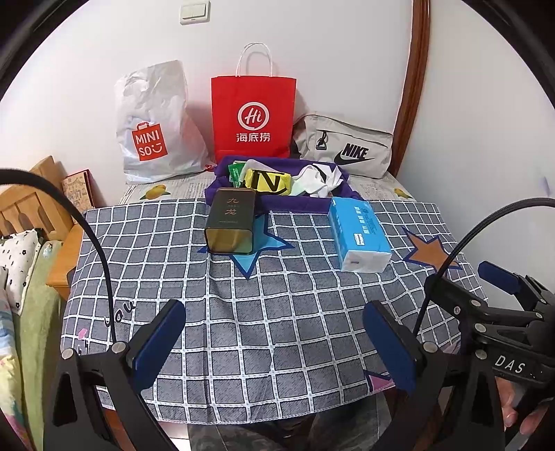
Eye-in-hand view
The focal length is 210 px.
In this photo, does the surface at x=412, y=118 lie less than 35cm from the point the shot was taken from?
No.

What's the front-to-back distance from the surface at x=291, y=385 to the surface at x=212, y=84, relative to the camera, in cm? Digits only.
20.3

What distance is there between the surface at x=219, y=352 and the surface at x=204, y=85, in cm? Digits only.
69.3

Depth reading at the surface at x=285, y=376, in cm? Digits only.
22.9

